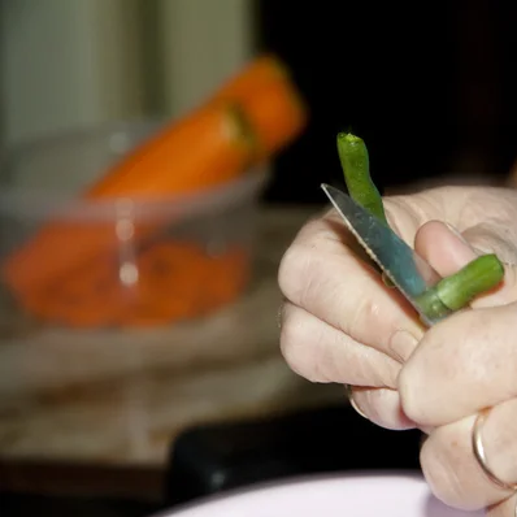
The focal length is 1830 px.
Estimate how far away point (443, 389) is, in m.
0.487
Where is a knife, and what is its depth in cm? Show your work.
Location: (413, 265)
Opposite edges: (322, 189), (472, 299)
Apparent size = √((472 − 322)² + (299 − 189)²) = 186 px
True size ≈ 5.0 cm
Depth = focal length × true size ÷ apparent size = 1830 × 5.0 ÷ 186 = 49.2 cm
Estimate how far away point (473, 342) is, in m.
0.482
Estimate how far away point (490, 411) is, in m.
0.490
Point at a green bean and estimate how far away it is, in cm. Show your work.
Location: (374, 204)
Opposite edges: (337, 138), (470, 300)
Apparent size = √((470 − 337)² + (300 − 138)²) = 210 px
True size ≈ 5.7 cm
Depth = focal length × true size ÷ apparent size = 1830 × 5.7 ÷ 210 = 49.7 cm
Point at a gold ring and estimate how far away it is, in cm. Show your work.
Location: (483, 457)
Opposite edges: (474, 421), (507, 490)
Apparent size = √((507 − 474)² + (490 − 421)²) = 76 px
True size ≈ 2.0 cm
Depth = focal length × true size ÷ apparent size = 1830 × 2.0 ÷ 76 = 48.2 cm
